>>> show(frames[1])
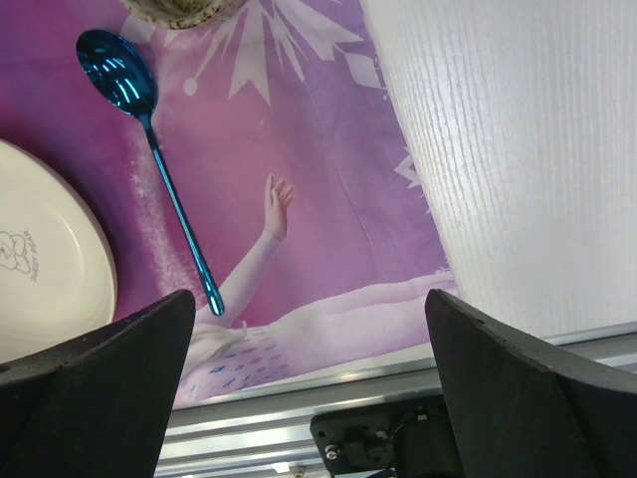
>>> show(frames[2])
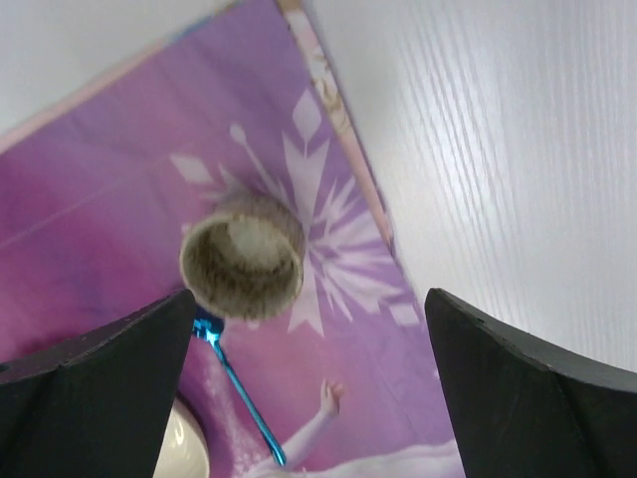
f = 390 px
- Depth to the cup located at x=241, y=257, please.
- Approx. 25.7cm
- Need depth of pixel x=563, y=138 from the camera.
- Approx. 21.1cm
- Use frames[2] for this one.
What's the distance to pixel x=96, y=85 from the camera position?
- Approx. 21.3cm
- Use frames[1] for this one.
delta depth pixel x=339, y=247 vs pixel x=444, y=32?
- Approx. 5.7cm
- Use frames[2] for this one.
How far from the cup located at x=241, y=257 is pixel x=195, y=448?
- Approx. 21.2cm
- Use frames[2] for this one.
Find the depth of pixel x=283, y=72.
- Approx. 20.3cm
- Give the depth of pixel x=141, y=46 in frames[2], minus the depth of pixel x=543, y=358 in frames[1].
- 11.9cm
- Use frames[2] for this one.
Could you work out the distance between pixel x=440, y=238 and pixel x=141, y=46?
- Approx. 20.0cm
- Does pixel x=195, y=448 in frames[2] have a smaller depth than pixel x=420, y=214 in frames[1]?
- No
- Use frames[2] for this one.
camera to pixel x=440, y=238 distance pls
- Approx. 24.3cm
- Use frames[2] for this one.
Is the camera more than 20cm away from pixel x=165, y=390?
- No
